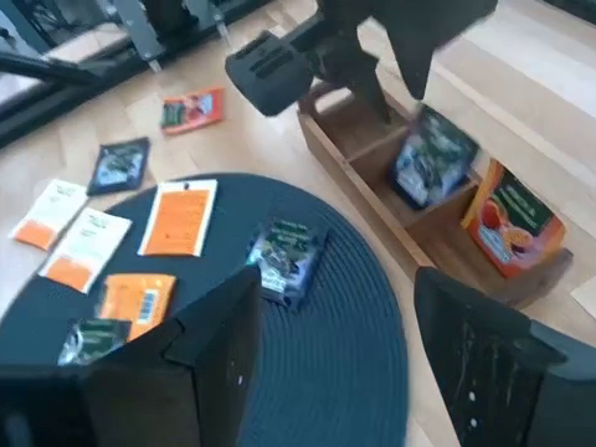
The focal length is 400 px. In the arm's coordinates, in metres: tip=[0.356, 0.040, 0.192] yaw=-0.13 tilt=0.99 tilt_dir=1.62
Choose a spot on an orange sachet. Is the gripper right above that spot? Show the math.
Orange sachet: at (509, 217)
Spot straight below the gripper: (400, 415)
Gap right in the picture ≈ 0.091 m
Gap up in the picture ≈ 0.110 m
Picture right, in the arm's axes = (cos(yaw), sin(yaw)) = (cos(-0.13), sin(-0.13)) = (0.992, -0.130)
Picture up, in the arm's axes = (-sin(yaw), cos(yaw)) = (0.130, 0.992)
Move = gap right × picture right + gap up × picture up = 0.091 × (0.992, -0.130) + 0.110 × (0.130, 0.992) = (0.105, 0.097) m
Target = tip + move = (0.356, 0.040) + (0.105, 0.097) = (0.461, 0.137) m
Length of the move = √(0.105² + 0.097²) = 0.143 m
Lined up (within 0.02 m)? 0.143 ≥ 0.02, so no
